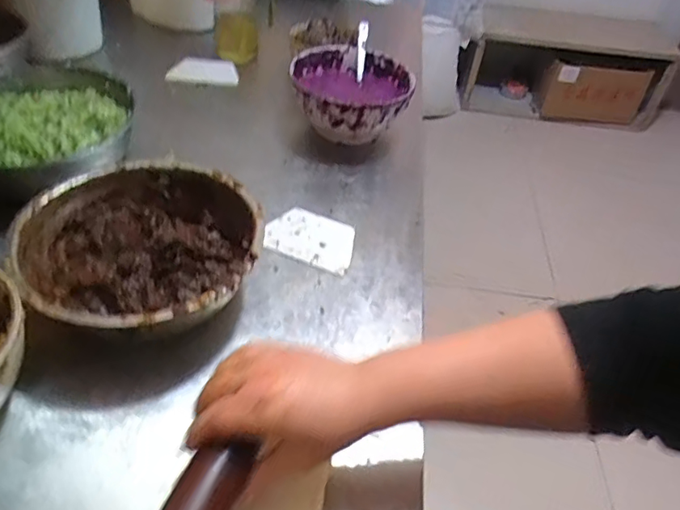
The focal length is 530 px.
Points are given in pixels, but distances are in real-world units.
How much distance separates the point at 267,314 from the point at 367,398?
0.208 m

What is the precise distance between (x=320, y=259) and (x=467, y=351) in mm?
266

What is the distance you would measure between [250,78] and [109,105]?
1.085ft

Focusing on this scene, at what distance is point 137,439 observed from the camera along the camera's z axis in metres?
0.428

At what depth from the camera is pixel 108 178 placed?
561mm

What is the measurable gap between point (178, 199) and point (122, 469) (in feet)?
0.953

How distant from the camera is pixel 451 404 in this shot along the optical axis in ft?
1.179

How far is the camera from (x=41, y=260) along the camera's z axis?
499 mm

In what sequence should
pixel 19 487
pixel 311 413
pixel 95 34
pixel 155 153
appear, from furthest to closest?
1. pixel 155 153
2. pixel 95 34
3. pixel 19 487
4. pixel 311 413

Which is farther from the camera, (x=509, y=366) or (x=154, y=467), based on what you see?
(x=154, y=467)

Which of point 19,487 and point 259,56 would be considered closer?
point 19,487

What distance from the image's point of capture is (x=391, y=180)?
2.392 ft

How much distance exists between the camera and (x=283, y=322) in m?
0.538

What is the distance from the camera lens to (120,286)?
0.501m

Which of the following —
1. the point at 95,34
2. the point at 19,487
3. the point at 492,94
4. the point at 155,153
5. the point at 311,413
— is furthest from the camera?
the point at 492,94

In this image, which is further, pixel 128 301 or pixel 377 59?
pixel 377 59

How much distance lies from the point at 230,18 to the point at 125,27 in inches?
12.08

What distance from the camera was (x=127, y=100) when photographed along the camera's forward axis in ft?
2.351

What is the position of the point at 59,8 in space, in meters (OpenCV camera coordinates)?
(-0.453, -0.398, 0.854)

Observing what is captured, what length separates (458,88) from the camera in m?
2.689

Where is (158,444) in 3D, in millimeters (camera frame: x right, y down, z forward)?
(-146, 153, 427)

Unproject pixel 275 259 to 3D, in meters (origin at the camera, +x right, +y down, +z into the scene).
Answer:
(-0.072, 0.005, 0.593)

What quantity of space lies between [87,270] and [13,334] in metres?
0.117
